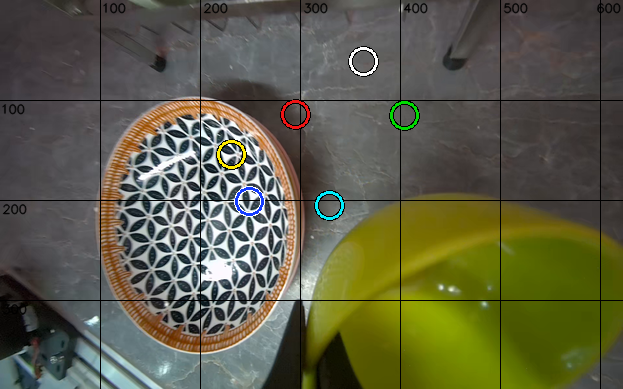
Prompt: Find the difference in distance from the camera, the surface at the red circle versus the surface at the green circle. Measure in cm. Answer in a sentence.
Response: From the camera, the surface at the red circle is more distant than the surface at the green circle by 2.9 centimetres.

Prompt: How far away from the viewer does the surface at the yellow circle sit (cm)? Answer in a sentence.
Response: The scene depth at the surface at the yellow circle is 21.1 centimetres.

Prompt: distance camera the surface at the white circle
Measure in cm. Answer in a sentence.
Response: From the look of it, the surface at the white circle is 19.5 centimetres from the camera.

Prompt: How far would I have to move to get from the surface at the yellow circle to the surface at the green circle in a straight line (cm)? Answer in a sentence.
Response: The surface at the yellow circle and the surface at the green circle sit about 15.9 centimetres from each other.

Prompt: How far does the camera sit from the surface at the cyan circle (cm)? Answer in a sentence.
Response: The surface at the cyan circle sits 20.4 centimetres from the camera.

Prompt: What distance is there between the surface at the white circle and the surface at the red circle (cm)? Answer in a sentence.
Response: The surface at the white circle and the surface at the red circle are 7.5 centimetres apart.

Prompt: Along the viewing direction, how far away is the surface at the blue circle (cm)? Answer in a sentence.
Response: The distance between the lens and the surface at the blue circle is 20.9 centimetres.

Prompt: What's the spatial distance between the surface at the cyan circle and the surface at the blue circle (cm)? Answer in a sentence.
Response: The actual distance between the surface at the cyan circle and the surface at the blue circle is close to 7.7 centimetres.

